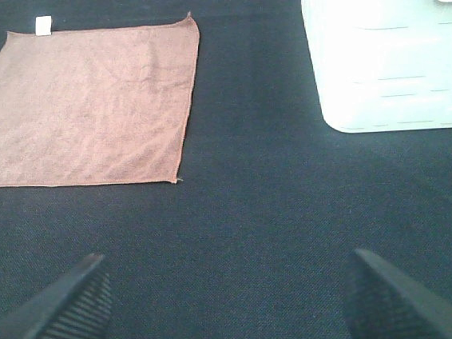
Query: The white plastic bin at (392, 65), left or right of the fingertips, and how much?
Result: 16.4 cm to the right
Query: How far forward until the jaws are level with the white plastic bin at (392, 65)?
Result: 28.7 cm
Query: What's the vertical misalignment between the gripper heading and the white plastic bin at (392, 65), seen in the wrist cam?
Result: 3.6 cm up
